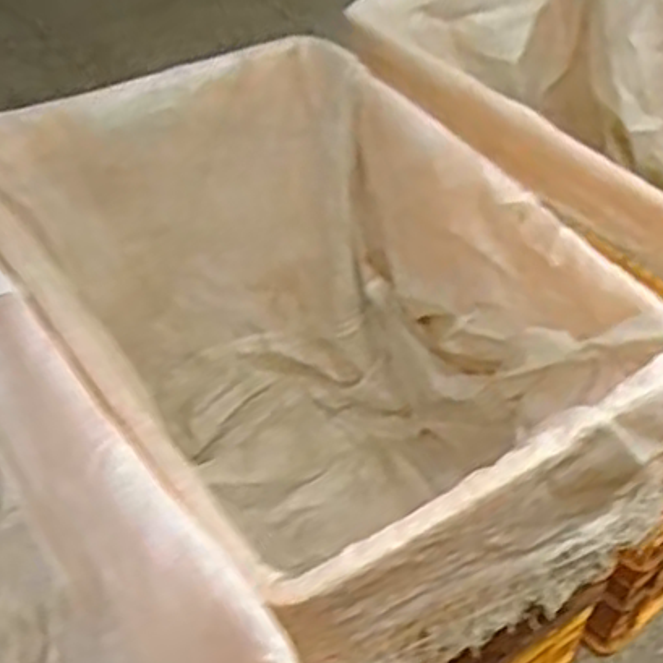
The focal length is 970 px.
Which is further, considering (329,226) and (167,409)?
(167,409)

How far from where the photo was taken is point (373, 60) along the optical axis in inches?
51.54

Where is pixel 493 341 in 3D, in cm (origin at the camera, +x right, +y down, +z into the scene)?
(17.3, 1.0, 102.8)

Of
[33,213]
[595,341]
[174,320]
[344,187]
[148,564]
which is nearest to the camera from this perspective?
[148,564]

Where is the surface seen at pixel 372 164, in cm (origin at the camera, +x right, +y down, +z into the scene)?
(4.8, -19.0, 113.9)

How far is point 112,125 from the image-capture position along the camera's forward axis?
1198 millimetres

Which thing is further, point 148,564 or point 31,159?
point 31,159

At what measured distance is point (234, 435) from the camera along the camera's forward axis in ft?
4.118

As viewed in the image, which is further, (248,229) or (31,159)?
(248,229)

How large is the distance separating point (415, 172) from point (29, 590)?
0.612 metres

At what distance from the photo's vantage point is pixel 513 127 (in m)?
1.096

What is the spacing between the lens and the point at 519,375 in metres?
0.973

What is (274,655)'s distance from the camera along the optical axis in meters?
0.618

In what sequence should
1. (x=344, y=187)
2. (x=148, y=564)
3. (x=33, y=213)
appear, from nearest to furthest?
(x=148, y=564)
(x=33, y=213)
(x=344, y=187)

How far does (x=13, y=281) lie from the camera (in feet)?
3.056

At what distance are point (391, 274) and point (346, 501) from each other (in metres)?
0.284

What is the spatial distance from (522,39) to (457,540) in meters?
0.967

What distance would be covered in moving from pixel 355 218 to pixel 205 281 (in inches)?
9.96

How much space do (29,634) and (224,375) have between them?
17.07 inches

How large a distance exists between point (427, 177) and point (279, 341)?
34.2 cm

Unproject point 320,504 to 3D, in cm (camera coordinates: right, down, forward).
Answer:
(-1.4, 21.4, 119.0)

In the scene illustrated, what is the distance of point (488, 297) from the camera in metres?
1.050

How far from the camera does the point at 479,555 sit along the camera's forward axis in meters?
0.791
